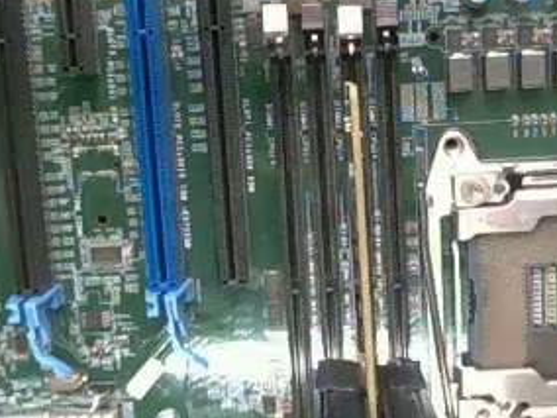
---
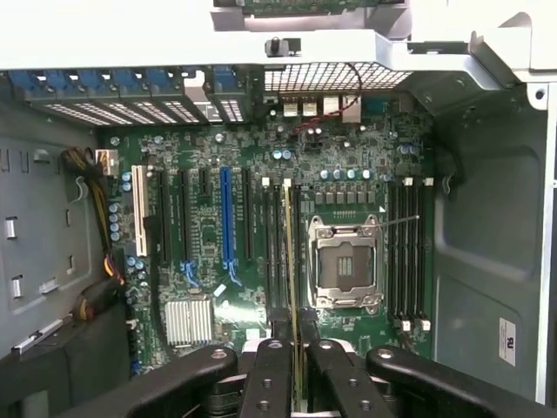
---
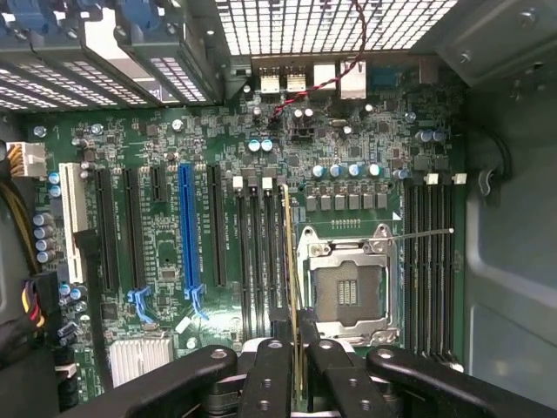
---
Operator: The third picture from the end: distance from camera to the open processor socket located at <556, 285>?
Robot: 234 mm
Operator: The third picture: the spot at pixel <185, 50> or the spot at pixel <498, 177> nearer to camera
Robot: The spot at pixel <185, 50>
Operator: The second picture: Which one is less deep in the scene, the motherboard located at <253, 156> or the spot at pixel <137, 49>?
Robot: The spot at pixel <137, 49>
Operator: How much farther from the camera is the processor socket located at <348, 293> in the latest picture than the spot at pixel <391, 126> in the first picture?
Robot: 35 mm
